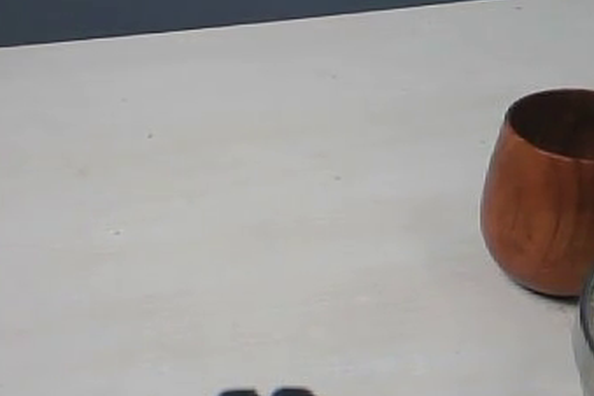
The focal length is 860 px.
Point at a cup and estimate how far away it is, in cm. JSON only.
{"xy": [572, 188], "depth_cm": 35.3}
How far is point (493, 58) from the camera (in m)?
0.607
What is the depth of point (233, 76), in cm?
60.3
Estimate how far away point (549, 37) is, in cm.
63.3
